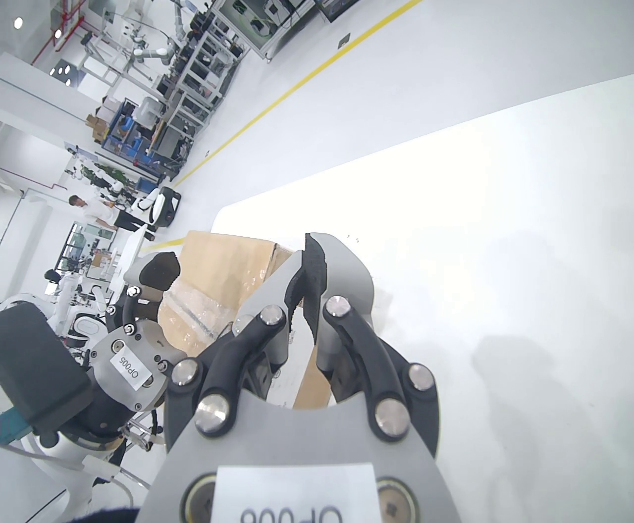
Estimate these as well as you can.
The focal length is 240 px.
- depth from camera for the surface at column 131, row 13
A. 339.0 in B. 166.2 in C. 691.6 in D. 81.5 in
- B
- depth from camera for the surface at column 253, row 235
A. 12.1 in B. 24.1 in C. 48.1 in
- B
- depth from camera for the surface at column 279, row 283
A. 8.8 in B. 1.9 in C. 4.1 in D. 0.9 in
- C
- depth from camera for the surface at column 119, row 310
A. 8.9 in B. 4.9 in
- A
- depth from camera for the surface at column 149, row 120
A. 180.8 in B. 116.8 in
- A
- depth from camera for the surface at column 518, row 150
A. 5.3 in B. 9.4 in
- B
